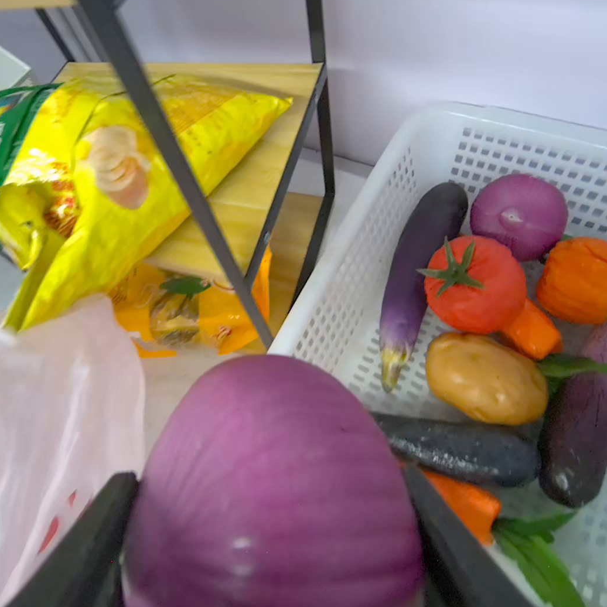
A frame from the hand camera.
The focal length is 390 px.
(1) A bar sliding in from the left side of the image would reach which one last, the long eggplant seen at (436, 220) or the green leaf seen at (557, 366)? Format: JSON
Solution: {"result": "the green leaf"}
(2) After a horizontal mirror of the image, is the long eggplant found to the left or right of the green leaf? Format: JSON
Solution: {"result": "right"}
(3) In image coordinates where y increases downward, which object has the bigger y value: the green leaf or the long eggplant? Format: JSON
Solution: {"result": "the green leaf"}
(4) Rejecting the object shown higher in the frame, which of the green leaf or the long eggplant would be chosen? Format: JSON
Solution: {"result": "the green leaf"}
